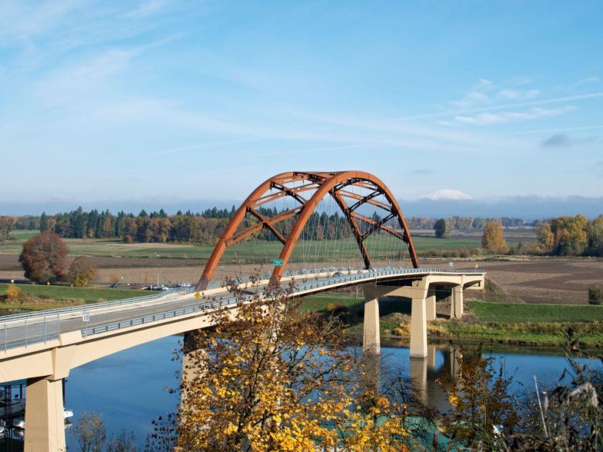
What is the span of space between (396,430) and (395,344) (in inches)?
1568

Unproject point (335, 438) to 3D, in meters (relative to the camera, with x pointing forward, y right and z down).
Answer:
(13.69, 0.70, 4.39)

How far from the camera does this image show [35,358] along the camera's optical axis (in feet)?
65.3

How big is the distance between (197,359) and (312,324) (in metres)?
3.37

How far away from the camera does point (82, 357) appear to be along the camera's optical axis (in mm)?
21931

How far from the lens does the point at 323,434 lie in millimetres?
13512

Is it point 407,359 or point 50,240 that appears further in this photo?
point 50,240

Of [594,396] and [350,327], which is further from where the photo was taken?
[350,327]

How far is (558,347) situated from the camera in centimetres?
4863

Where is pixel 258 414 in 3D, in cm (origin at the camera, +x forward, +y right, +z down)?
(1364, -88, 388)

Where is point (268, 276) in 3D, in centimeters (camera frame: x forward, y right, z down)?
(4080, -205, 308)

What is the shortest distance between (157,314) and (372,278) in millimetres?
23392

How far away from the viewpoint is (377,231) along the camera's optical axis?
60.1 meters

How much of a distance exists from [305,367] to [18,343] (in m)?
8.99

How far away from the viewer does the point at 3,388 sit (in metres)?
34.2

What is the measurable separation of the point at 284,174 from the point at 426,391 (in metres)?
16.3

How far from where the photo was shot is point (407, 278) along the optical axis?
53.9 m

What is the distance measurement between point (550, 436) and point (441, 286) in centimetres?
5705

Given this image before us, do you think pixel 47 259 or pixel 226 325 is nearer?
pixel 226 325

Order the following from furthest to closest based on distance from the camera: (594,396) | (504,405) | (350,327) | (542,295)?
1. (542,295)
2. (350,327)
3. (504,405)
4. (594,396)

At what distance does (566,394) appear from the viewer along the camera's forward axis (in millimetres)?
5093

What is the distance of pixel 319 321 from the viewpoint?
172 ft

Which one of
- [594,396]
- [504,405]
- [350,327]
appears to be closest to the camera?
[594,396]
